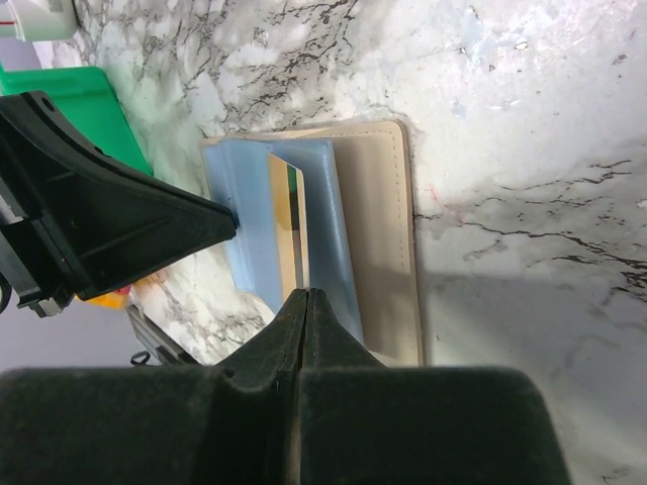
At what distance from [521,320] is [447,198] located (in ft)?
0.142

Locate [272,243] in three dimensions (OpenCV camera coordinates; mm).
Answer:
(-26, -1, 193)

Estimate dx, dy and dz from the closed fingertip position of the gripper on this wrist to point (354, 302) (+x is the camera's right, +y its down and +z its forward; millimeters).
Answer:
(16, 1, -4)

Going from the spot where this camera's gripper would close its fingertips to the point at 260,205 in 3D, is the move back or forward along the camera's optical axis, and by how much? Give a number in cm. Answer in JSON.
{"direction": "forward", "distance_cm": 4.4}

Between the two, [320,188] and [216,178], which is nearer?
[320,188]

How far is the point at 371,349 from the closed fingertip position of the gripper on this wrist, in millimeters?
49

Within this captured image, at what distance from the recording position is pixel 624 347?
9.9cm

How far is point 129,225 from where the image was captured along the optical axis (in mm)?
208

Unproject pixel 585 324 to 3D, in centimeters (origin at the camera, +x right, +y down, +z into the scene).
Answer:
(6.9, 2.1, 10.5)

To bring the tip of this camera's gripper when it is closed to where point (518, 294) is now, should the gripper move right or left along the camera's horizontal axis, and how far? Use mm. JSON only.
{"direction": "right", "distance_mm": 63}

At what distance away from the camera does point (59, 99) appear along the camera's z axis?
326 millimetres

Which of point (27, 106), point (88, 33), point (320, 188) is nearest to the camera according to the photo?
point (320, 188)

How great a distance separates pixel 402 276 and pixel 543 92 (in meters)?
0.076

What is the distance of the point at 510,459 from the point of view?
0.029 m

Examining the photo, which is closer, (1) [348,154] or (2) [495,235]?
(2) [495,235]

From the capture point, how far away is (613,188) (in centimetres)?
9.0

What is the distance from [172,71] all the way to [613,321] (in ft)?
0.856

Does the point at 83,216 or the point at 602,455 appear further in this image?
the point at 83,216

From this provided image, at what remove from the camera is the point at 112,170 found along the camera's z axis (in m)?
0.203

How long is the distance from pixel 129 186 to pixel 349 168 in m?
0.118

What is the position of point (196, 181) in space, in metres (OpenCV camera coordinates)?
(-0.092, -0.045, 0.280)

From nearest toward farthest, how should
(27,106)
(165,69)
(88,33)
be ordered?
1. (27,106)
2. (165,69)
3. (88,33)

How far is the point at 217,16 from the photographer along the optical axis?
0.189m

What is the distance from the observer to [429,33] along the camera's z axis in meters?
0.111

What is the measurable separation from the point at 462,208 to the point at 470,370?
9.6cm

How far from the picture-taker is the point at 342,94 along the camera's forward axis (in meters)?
0.145

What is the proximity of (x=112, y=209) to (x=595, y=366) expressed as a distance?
212mm
